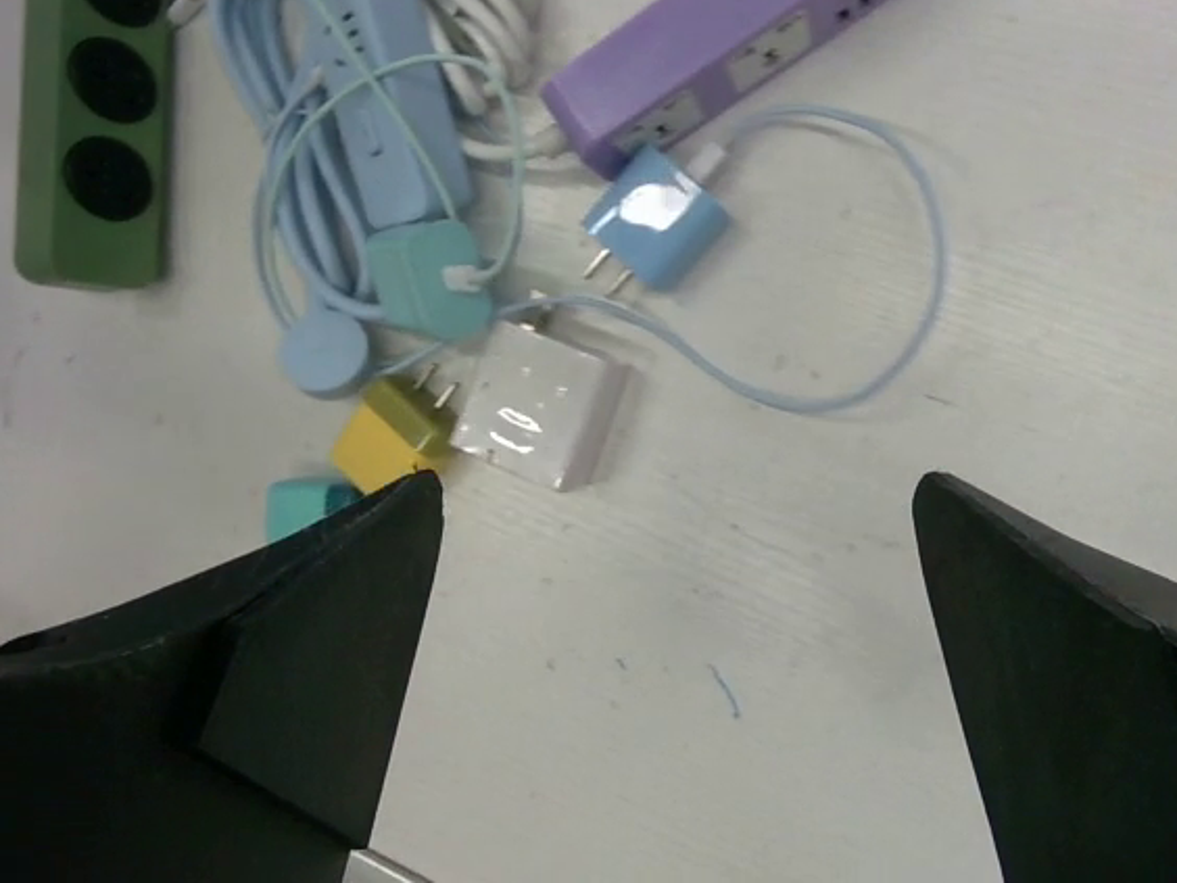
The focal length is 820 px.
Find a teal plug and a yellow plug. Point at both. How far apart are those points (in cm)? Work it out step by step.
Teal plug: pixel (428, 280), depth ≈ 30.4 cm
Yellow plug: pixel (393, 433), depth ≈ 33.8 cm
Gap across the image ≈ 6.3 cm
Depth gap = 33.8 - 30.4 = 3.4 cm
Total distance = sqrt(gap across the image^2 + depth gap^2) = sqrt(6.3^2 + 3.4^2) = 7.2 cm
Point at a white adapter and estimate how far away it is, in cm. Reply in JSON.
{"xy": [547, 414], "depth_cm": 32.2}
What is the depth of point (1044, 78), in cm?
30.6
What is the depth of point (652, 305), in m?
0.341
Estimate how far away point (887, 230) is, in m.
0.319
